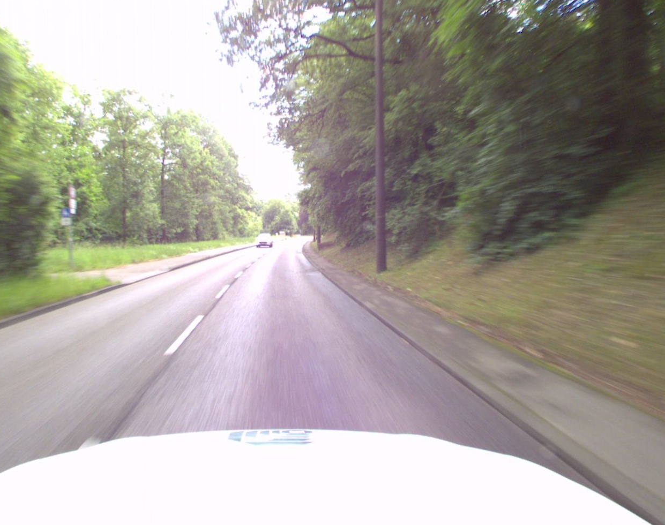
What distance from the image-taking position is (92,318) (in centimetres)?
944

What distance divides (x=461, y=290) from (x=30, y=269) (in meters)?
10.9

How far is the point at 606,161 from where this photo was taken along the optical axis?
12.3 meters

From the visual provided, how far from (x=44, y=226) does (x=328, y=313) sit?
8782 millimetres

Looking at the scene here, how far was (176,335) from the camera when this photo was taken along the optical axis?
785cm

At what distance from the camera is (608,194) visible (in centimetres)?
1032

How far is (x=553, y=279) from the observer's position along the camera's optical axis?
8.70m

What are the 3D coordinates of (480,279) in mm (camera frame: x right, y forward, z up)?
(2826, 10857, -310)

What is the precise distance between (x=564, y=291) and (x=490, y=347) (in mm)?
2053

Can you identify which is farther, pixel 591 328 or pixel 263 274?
pixel 263 274

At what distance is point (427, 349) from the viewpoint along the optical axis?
6822 millimetres

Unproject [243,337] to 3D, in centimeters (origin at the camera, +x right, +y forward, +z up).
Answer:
(-138, 774, -111)

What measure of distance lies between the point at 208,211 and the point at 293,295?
200 ft

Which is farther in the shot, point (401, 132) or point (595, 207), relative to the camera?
point (401, 132)

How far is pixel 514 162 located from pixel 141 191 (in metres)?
31.6

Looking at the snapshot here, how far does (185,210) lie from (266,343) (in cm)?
5082

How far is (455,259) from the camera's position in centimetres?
1346

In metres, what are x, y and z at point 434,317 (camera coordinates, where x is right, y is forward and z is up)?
(1.59, 8.96, -0.88)

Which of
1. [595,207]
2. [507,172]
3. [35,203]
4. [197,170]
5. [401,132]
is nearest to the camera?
[595,207]

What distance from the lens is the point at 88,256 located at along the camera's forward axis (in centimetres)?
2290

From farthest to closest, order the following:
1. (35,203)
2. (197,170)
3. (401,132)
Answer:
(197,170), (401,132), (35,203)

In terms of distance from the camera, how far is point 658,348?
5.48 m
